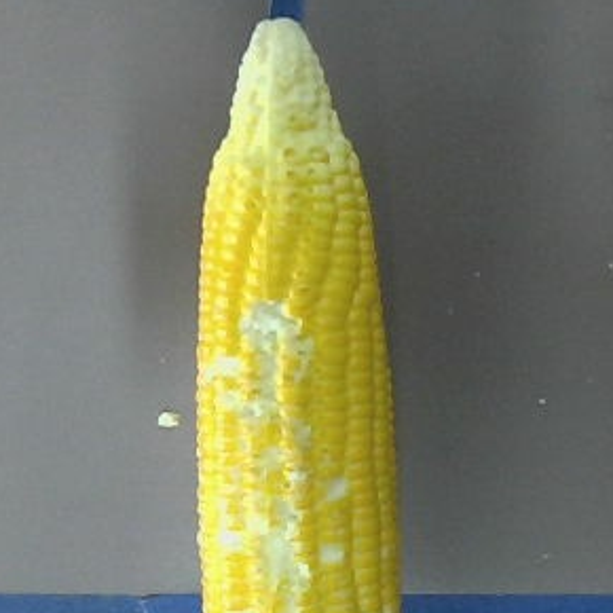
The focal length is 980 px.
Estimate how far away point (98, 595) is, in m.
0.281
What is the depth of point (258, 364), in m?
0.233
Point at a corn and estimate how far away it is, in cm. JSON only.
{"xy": [299, 542], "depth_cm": 23.6}
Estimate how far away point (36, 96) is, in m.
0.261
